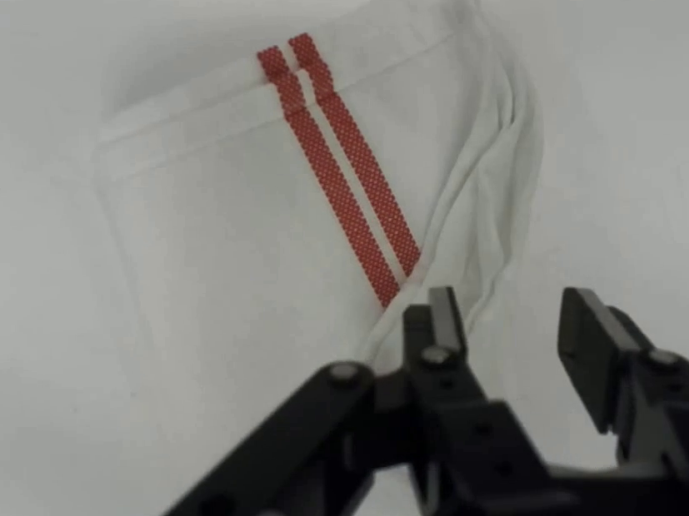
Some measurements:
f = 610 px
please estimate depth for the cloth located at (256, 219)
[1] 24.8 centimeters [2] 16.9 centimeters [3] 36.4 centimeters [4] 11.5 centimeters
1
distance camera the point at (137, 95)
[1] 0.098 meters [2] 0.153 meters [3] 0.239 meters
3
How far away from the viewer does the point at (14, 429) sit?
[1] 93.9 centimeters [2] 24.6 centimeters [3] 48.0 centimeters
2
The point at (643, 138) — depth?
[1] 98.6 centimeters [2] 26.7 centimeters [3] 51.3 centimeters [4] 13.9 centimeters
2
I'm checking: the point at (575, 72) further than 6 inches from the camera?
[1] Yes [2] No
1
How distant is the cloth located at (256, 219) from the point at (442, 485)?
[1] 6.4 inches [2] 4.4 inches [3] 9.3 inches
1
